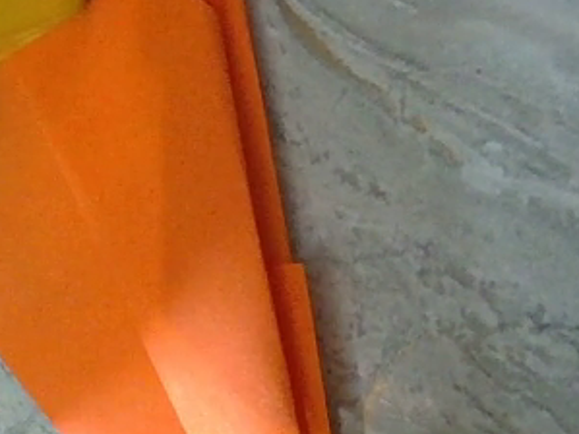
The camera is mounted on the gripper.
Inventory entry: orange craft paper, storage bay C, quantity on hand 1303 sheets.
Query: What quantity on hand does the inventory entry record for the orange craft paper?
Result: 1303 sheets
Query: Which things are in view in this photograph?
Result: Folded orange paper-like material, a grey stone-like surface, and part of a yellow object
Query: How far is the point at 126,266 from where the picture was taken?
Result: ~5.4 inches
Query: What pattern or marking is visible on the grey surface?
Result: The grey surface has a marbled, stone-like pattern with irregular streaks and veins.
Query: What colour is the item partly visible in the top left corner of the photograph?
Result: Yellow
